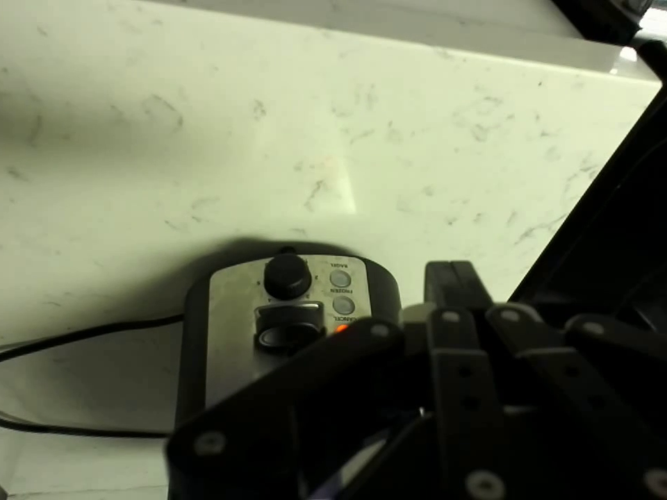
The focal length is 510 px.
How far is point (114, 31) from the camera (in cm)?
22.5
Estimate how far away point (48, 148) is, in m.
0.267
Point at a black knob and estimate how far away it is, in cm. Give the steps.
Pixel: (286, 271)
Edge pixels: (264, 277), (310, 277)
Apparent span = 310 − 264 = 46 px
True span ≈ 2.8 cm
Depth = focal length × true span / apparent span = 510 × 2.8 / 46 = 31.0 cm
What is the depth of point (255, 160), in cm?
29.0
